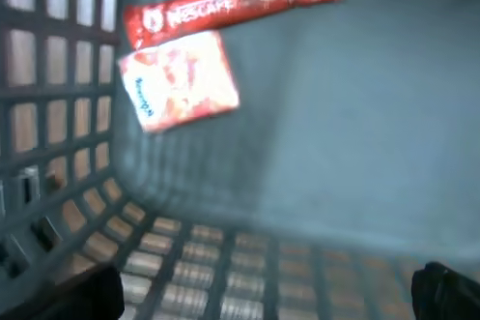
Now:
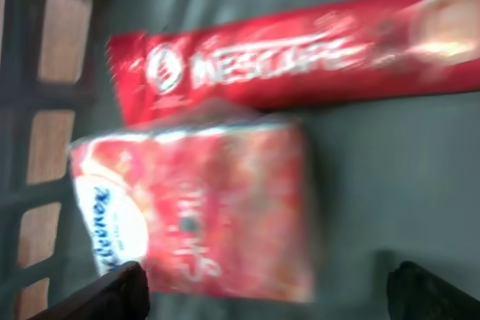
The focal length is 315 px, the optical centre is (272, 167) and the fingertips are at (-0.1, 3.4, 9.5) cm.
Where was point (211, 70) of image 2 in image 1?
[177, 17]
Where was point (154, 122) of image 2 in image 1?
[153, 45]
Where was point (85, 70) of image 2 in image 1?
[115, 25]
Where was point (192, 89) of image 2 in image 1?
[169, 27]
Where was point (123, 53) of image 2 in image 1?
[130, 16]
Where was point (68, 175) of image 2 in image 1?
[114, 78]
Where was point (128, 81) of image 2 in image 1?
[136, 29]
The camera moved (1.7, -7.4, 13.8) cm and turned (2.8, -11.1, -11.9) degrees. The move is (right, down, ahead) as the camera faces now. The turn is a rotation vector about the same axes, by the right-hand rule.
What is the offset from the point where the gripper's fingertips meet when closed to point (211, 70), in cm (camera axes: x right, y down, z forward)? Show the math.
Same point in image 1: (177, 17)
Lens distortion: small
Corrected for the turn = (177, 17) rotated by (-2.8, 11.1, 11.9) degrees = (271, 30)
Parallax in x = 271 - 211 = 60 px
Pixels from centre = 271 - 272 = -1 px
Depth = (focal length * move right - pixels from centre * move ahead) / parallax = (315 * 1.7 - (-1) * 13.8) / 60 = (535.5 - (-13.8)) / 60 = 549.3 / 60 = 9.2 cm
Right of the camera = (x - centre x) * depth / focal length = (211 - 272) * 9.2 / 315 = -1.8 cm
Down from the camera = (y - centre y) * depth / focal length = (70 - 167) * 9.2 / 315 = -2.8 cm
From the fingertips = (right, down, depth) - fingertips = (-1.8, -2.8, 9.2) - (-0.1, 3.4, 9.5) = (-1.7, -6.2, -0.3) cm
If I closed now, would that point be between the fingertips? no
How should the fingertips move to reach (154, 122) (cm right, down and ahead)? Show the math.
Same point in image 1: (153, 45)
Lens distortion: small
Corrected for the turn = (153, 45) rotated by (-2.8, 11.1, 11.9) degrees = (244, 53)
Parallax in x = 244 - 154 = 90 px
Pixels from centre = 244 - 272 = -28 px
Depth = (focal length * move right - pixels from centre * move ahead) / parallax = (315 * 1.7 - (-28) * 13.8) / 90 = (535.5 - (-386.4)) / 90 = 921.9 / 90 = 10.2 cm
Right of the camera = (x - centre x) * depth / focal length = (154 - 272) * 10.2 / 315 = -3.8 cm
Down from the camera = (y - centre y) * depth / focal length = (122 - 167) * 10.2 / 315 = -1.5 cm
From the fingertips = (right, down, depth) - fingertips = (-3.8, -1.5, 10.2) - (-0.1, 3.4, 9.5) = (-3.7, -4.9, 0.7) cm
If I closed now, would that point be between the fingertips? no
